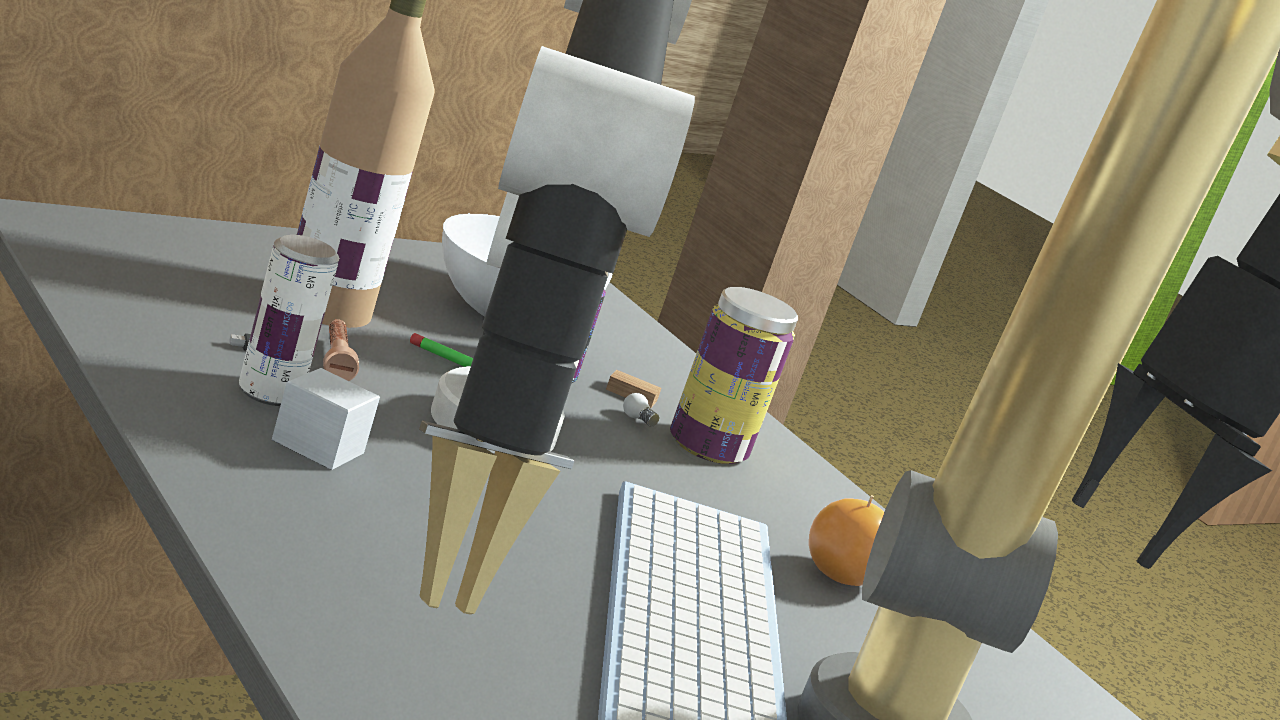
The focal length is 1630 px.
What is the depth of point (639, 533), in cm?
129.8
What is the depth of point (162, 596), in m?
2.052
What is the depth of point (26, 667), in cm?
199.3
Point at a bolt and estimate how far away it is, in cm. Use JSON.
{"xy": [340, 353], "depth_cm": 140.9}
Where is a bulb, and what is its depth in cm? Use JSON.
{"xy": [640, 409], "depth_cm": 154.2}
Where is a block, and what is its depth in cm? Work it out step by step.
Position in the image: (325, 418)
Edge pixels: (283, 398), (367, 438)
Size in the image = √((367 - 283)² + (438 - 398)²) = 93 px
True size ≈ 7.3 cm
Distance from the camera = focal length · true size / size in the image = 1630 · 7.3 / 93 = 127.9 cm
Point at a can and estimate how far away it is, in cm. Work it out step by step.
Position in the image: (288, 316)
Edge pixels: (267, 404), (309, 237)
Size in the image = √((309 - 267)² + (404 - 237)²) = 172 px
True size ≈ 14.1 cm
Distance from the camera = focal length · true size / size in the image = 1630 · 14.1 / 172 = 133.6 cm
